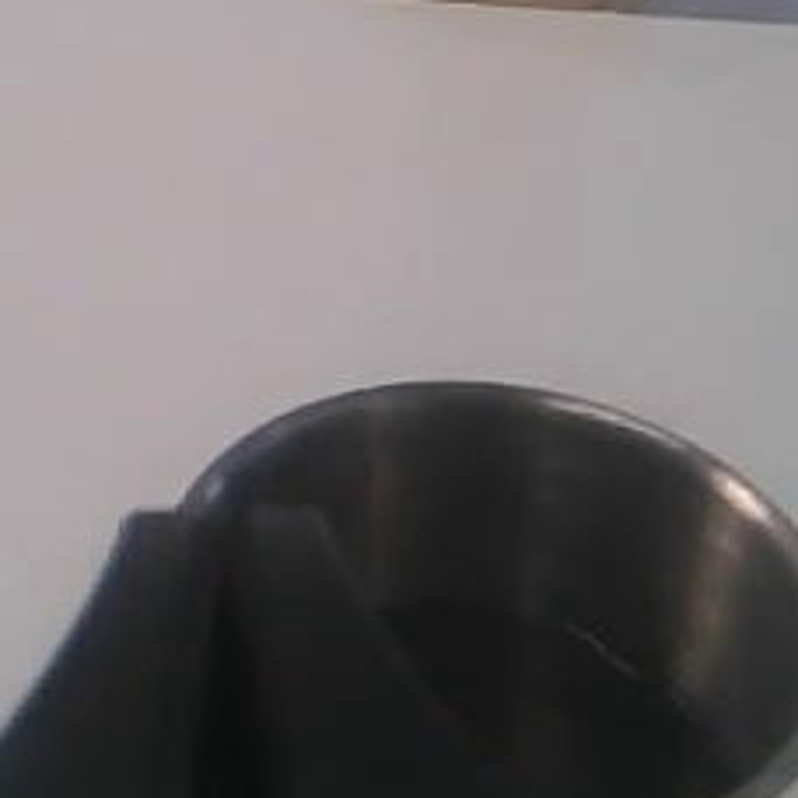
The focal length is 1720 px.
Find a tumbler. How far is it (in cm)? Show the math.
Pixel: (617, 610)
Endpoints: (360, 392), (787, 786)
Size in the image = sqrt((787 - 360)**2 + (786 - 392)**2) = 581 px
Physical size ~ 8.1 cm
Distance = focal length * physical size / size in the image = 1720 * 8.1 / 581 = 24.0 cm
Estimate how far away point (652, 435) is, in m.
0.255
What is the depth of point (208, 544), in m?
0.109
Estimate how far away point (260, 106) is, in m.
0.643
